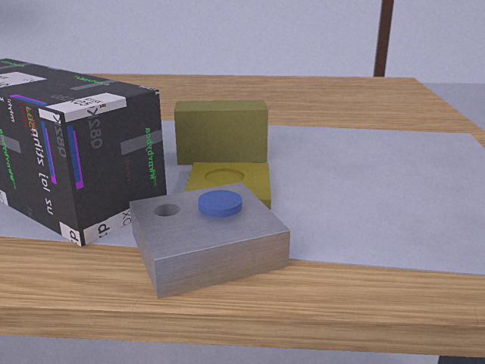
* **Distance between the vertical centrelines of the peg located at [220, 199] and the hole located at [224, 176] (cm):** 10.5
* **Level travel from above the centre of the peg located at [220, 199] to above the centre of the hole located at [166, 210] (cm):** 4.1
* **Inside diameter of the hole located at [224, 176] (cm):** 4.0
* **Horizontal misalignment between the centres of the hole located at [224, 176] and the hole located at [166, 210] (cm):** 11.7
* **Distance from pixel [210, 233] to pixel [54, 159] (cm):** 12.9
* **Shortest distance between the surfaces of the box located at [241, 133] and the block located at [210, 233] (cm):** 11.6
